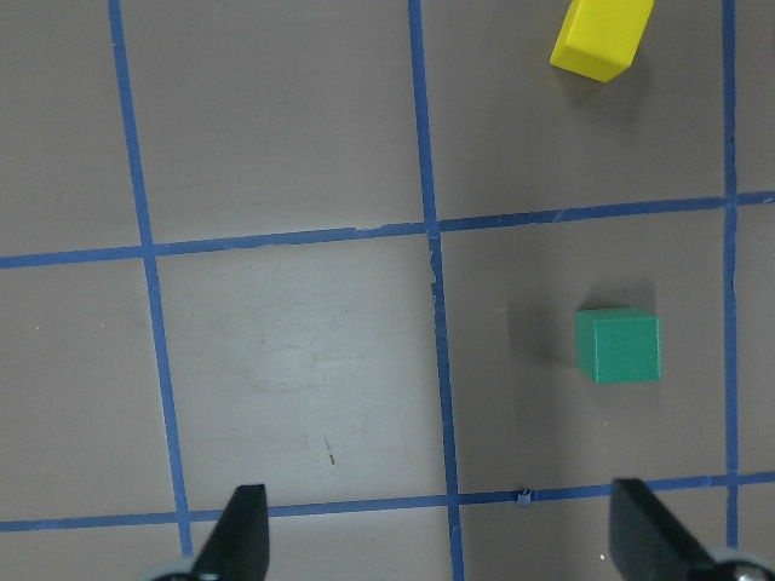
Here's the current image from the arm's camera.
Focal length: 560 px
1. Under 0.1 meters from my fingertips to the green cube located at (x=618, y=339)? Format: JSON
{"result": false}
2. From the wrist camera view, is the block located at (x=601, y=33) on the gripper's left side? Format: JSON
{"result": false}
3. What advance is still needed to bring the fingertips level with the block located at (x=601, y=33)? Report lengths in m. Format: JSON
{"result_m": 0.258}
